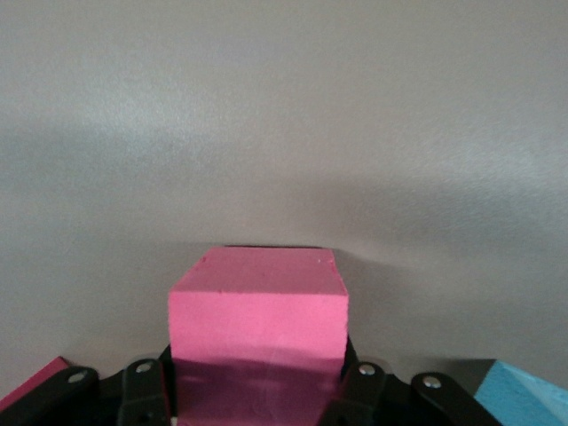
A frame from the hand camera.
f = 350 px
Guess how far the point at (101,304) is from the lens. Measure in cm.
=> 18.9
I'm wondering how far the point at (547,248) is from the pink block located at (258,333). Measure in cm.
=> 15.0
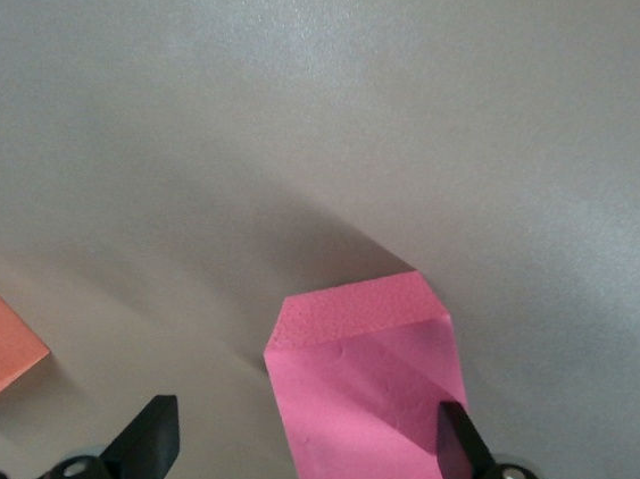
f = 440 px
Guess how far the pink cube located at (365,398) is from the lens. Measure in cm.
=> 14.2
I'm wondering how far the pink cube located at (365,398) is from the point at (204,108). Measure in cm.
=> 13.3
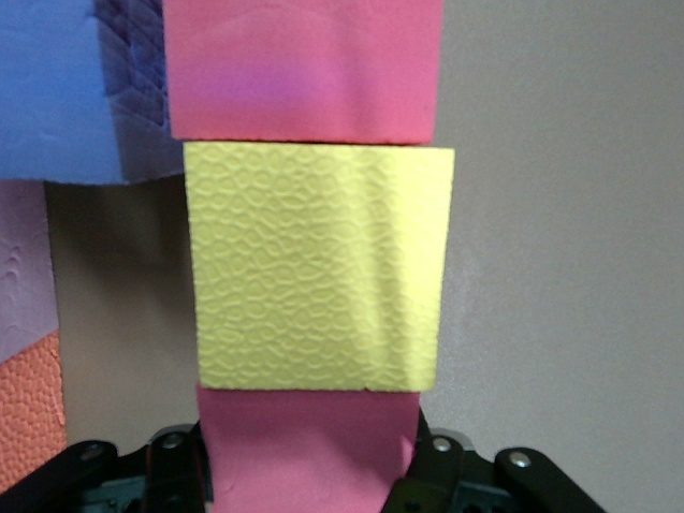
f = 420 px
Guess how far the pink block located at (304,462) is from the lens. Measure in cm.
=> 11.1
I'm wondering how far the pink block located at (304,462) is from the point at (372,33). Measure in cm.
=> 10.6
